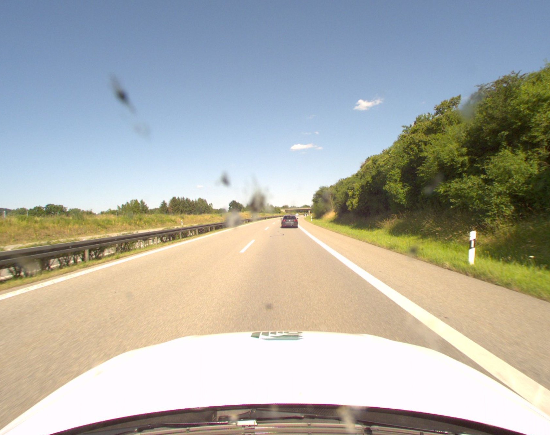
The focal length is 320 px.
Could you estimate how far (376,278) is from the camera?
7.56 metres

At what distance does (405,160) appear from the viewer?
2353 centimetres

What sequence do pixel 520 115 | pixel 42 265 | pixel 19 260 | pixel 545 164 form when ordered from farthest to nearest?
pixel 545 164, pixel 520 115, pixel 42 265, pixel 19 260

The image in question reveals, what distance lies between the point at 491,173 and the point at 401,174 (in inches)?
435

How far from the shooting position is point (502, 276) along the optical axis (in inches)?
267

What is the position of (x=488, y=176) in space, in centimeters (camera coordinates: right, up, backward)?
(838, 159, -1243)

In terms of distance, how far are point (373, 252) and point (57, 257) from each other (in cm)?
1084

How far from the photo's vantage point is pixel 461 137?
1717 centimetres

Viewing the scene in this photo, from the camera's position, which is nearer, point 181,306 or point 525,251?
point 181,306

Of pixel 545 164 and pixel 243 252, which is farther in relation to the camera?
pixel 545 164

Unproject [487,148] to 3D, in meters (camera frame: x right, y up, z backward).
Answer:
(10.54, 3.39, -15.73)

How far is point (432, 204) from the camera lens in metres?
20.0

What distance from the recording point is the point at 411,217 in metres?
23.2

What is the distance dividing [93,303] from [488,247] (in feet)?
43.6

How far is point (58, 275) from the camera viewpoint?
7897 millimetres

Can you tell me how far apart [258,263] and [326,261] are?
210cm

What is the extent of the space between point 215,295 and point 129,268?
165 inches

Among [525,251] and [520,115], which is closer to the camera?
[525,251]

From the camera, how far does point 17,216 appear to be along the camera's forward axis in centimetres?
3211

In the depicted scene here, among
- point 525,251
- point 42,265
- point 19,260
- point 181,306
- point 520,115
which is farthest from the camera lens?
point 520,115

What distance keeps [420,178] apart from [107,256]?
19.0 m

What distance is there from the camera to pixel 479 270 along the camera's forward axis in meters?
7.51

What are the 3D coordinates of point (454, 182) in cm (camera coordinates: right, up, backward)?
(888, 172, -1570)
